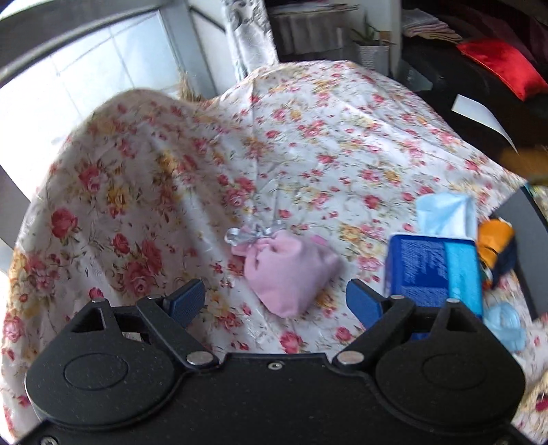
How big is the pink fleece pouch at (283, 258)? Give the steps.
True span ≈ 7.5 cm
Opposite edges: (266, 237), (314, 297)
Apparent span = sqrt((314 - 266)^2 + (297 - 237)^2) = 77 px
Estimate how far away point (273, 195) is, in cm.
32.8
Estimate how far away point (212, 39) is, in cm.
89.1
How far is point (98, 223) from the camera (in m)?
0.163
